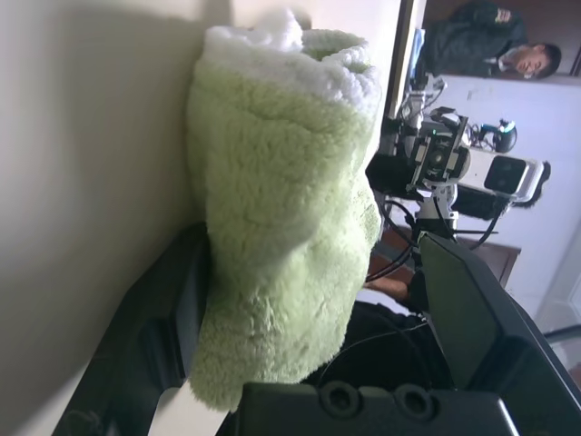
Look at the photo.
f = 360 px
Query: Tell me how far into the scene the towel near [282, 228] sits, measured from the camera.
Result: 98 millimeters.
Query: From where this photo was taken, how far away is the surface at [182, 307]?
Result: 85 millimeters.
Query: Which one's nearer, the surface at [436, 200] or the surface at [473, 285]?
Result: The surface at [473, 285].
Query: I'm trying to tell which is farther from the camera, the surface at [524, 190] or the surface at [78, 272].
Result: The surface at [524, 190].
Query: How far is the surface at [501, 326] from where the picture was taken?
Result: 80 millimeters.
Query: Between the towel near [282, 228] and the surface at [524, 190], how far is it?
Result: 421 millimeters.
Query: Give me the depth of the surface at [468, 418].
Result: 60 millimeters.
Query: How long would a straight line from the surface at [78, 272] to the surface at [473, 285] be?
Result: 100 millimeters.
